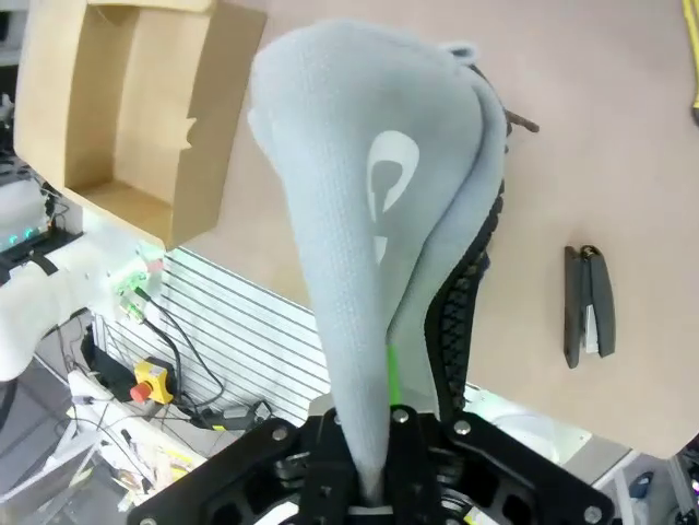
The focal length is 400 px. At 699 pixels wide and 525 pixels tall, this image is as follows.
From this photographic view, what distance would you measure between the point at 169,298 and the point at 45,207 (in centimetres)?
184.4

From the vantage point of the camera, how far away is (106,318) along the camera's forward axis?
0.652 m

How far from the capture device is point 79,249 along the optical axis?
0.559m

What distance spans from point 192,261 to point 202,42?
1.450ft

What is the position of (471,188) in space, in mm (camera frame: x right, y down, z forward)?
(38, -25, 116)

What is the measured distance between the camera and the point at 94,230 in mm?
630

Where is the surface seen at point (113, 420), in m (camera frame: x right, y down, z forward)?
(-0.554, 0.352, 0.756)

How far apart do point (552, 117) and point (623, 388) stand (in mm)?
313

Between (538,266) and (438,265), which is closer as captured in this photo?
(438,265)

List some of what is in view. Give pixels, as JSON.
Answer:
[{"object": "case", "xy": [366, 209]}]

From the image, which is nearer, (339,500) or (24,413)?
(339,500)

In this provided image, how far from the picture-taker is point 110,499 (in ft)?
3.122

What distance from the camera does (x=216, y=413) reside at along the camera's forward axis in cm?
76.7

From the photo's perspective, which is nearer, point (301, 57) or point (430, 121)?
point (301, 57)

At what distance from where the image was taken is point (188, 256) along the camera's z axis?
2.106 feet

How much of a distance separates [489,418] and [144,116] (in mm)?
658

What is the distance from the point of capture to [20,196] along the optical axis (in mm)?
1563

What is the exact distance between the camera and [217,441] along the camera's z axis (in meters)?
0.758
